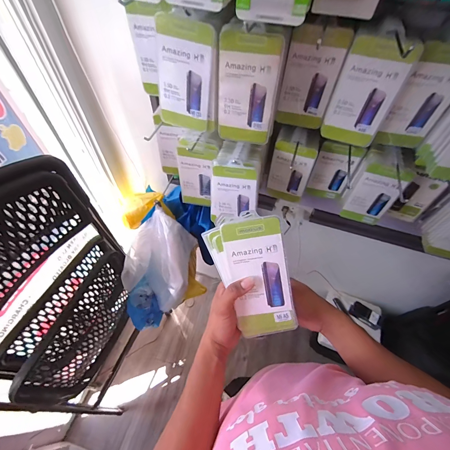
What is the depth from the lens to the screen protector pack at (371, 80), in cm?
41.8
